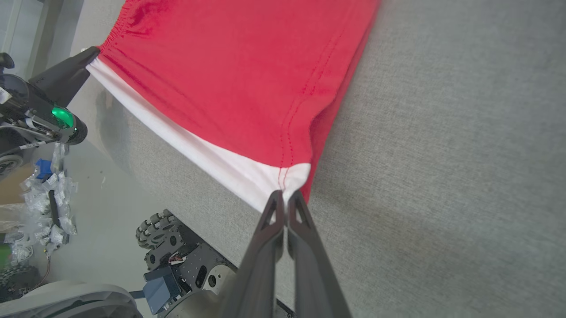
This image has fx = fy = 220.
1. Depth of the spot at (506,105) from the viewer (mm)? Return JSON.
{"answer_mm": 106}
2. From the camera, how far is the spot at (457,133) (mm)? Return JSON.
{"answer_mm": 117}
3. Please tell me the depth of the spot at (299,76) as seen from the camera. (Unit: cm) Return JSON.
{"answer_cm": 15.9}
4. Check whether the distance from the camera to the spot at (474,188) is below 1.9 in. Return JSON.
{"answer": false}
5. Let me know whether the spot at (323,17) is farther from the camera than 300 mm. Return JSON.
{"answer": false}
